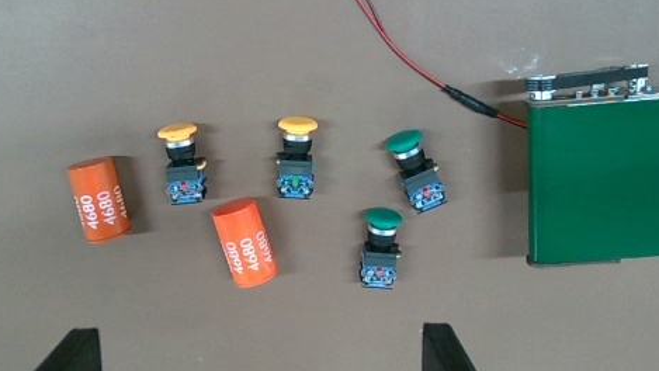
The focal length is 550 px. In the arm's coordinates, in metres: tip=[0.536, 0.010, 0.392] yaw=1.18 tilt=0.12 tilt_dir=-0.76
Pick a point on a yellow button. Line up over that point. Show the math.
Yellow button: at (292, 125)
Going straight down, the gripper lands at: (306, 113)
Error right in the image: about -0.012 m
Error up in the image: about -0.007 m
Image right, in the arm's axes = (cos(yaw), sin(yaw)) = (cos(1.18), sin(1.18)) = (0.381, 0.925)
Image up, in the arm's axes = (-sin(yaw), cos(yaw)) = (-0.925, 0.381)
Move = error right * image right + error up * image up = -0.012 * (0.381, 0.925) + (-0.007) * (-0.925, 0.381) = (0.002, -0.014) m
Target = tip + move = (0.536, 0.010) + (0.002, -0.014) = (0.538, -0.004) m
Length of the move = sqrt(0.002^2 + (-0.014)^2) = 0.014 m
Lined up before the move (within 0.02 m)? 0.014 < 0.02, so yes
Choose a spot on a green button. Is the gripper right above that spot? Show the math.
Green button: at (399, 144)
Going straight down, the gripper lands at: (306, 113)
Error right in the image: about 0.093 m
Error up in the image: about -0.028 m
Image right, in the arm's axes = (cos(yaw), sin(yaw)) = (cos(1.18), sin(1.18)) = (0.381, 0.925)
Image up, in the arm's axes = (-sin(yaw), cos(yaw)) = (-0.925, 0.381)
Move = error right * image right + error up * image up = 0.093 * (0.381, 0.925) + (-0.028) * (-0.925, 0.381) = (0.061, 0.075) m
Target = tip + move = (0.536, 0.010) + (0.061, 0.075) = (0.597, 0.085) m
Length of the move = sqrt(0.061^2 + 0.075^2) = 0.097 m
Lined up (within 0.02 m)? 0.097 >= 0.02, so no
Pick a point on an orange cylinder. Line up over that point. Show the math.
Orange cylinder: at (100, 204)
Going straight down, the gripper lands at: (306, 113)
Error right in the image: about -0.205 m
Error up in the image: about -0.081 m
Image right, in the arm's axes = (cos(yaw), sin(yaw)) = (cos(1.18), sin(1.18)) = (0.381, 0.925)
Image up, in the arm's axes = (-sin(yaw), cos(yaw)) = (-0.925, 0.381)
Move = error right * image right + error up * image up = -0.205 * (0.381, 0.925) + (-0.081) * (-0.925, 0.381) = (-0.003, -0.220) m
Target = tip + move = (0.536, 0.010) + (-0.003, -0.220) = (0.533, -0.210) m
Length of the move = sqrt((-0.003)^2 + (-0.220)^2) = 0.220 m
Lined up before the move (within 0.02 m)? 0.220 >= 0.02, so no
